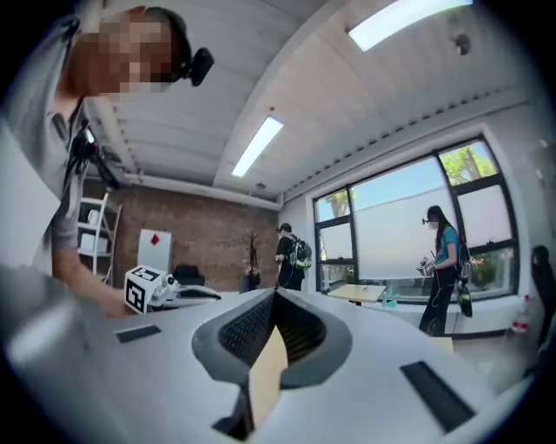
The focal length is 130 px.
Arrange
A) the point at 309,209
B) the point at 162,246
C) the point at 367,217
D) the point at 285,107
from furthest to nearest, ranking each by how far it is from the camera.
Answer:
1. the point at 309,209
2. the point at 367,217
3. the point at 162,246
4. the point at 285,107

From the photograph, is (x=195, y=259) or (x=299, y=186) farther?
(x=299, y=186)

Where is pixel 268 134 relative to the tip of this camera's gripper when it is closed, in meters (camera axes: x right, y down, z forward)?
(-0.107, -1.065, 1.209)

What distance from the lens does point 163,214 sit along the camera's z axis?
2216 millimetres

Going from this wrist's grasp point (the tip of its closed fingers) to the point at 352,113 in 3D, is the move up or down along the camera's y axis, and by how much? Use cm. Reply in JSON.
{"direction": "up", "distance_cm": 146.3}

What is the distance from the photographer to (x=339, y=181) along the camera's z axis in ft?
7.750

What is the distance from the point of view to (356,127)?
144.7cm

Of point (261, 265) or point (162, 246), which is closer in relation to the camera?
point (162, 246)

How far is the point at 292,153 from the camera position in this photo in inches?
82.01

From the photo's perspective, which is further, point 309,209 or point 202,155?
point 309,209

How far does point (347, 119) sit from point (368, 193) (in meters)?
1.394

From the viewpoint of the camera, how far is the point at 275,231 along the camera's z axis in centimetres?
369.7

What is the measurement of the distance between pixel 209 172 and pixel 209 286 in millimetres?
2456

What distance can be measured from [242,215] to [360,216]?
8.722 feet

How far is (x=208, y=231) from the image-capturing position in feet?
8.910

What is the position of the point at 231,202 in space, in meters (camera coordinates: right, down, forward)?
(-1.158, -0.536, 3.135)

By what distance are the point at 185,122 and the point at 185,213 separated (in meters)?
1.812

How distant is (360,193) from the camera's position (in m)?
2.278

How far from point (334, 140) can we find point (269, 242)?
9.060 ft

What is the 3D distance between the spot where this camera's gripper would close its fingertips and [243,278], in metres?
2.900

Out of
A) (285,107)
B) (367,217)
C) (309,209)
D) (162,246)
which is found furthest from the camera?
(309,209)

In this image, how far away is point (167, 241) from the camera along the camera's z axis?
1758 mm

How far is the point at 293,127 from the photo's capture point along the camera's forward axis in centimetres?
157.4

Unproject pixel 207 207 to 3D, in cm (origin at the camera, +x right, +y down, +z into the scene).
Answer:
(-161.9, -37.3, 277.2)

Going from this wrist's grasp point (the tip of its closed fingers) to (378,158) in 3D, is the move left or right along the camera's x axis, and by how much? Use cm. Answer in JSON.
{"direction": "right", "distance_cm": 162.6}

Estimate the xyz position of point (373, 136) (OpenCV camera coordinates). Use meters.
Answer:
(1.471, -1.345, 1.525)

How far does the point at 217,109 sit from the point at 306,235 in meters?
2.740
